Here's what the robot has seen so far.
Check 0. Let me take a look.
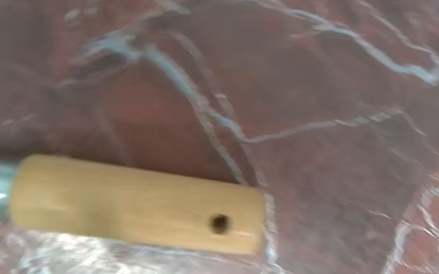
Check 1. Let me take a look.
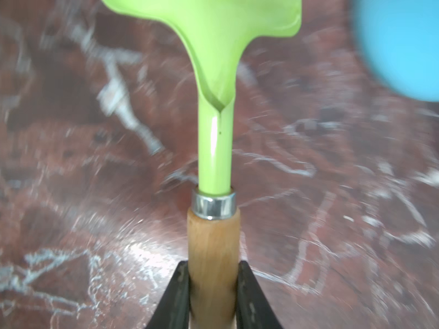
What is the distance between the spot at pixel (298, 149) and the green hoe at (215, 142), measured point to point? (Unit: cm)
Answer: approximately 14.3cm
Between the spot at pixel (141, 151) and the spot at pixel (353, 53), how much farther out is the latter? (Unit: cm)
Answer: approximately 4.1cm
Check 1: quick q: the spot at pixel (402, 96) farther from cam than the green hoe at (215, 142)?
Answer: yep
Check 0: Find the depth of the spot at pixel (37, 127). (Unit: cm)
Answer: approximately 14.3cm
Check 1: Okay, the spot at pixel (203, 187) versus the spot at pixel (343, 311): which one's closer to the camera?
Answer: the spot at pixel (203, 187)
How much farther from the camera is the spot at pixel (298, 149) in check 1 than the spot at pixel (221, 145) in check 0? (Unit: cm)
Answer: 3.7cm
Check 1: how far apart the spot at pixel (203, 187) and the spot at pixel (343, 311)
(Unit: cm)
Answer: approximately 22.9cm
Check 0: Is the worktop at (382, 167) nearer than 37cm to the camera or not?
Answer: yep
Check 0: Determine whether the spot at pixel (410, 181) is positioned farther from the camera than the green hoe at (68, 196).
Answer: yep
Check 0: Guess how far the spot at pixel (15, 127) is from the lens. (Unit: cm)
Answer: approximately 14.2cm
